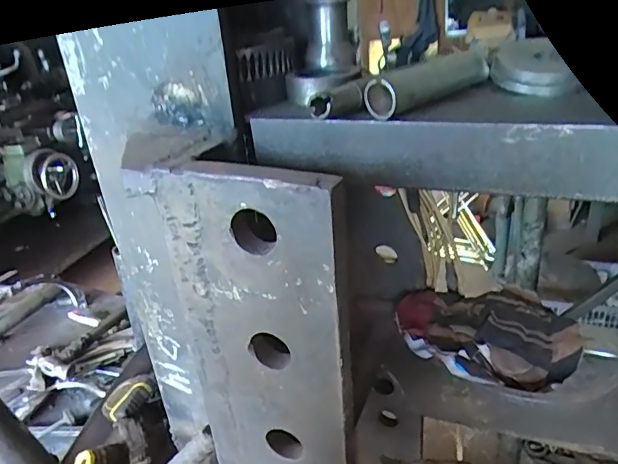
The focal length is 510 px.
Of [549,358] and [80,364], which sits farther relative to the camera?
[80,364]

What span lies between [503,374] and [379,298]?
0.628 feet

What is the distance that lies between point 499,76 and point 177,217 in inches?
10.18

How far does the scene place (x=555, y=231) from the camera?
259.4 centimetres

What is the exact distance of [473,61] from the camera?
385 millimetres

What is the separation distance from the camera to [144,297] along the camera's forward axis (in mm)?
515

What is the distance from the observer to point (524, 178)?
1.039ft

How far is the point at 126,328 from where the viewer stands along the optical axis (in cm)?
87.1

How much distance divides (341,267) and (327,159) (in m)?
0.095

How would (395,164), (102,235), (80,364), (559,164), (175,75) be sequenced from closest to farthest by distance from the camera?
1. (559,164)
2. (395,164)
3. (175,75)
4. (80,364)
5. (102,235)

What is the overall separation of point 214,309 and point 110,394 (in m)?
0.398

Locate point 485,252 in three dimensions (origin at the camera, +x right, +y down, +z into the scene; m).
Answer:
(0.860, 0.100, 2.471)

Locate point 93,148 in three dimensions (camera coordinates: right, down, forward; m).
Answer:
(-0.196, -0.076, 0.462)

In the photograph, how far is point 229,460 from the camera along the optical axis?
440 mm

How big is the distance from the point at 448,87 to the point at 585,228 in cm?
250.3

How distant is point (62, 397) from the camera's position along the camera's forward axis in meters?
0.767

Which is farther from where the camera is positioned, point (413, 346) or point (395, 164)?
point (413, 346)

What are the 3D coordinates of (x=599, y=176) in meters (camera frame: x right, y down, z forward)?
(0.174, -0.033, 0.303)

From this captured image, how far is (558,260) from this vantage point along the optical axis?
194.2 cm

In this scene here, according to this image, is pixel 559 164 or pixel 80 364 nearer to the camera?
pixel 559 164

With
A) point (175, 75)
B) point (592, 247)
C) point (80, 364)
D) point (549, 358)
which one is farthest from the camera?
point (592, 247)

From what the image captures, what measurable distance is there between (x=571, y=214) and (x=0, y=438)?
8.463 feet

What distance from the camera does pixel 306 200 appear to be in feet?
0.937
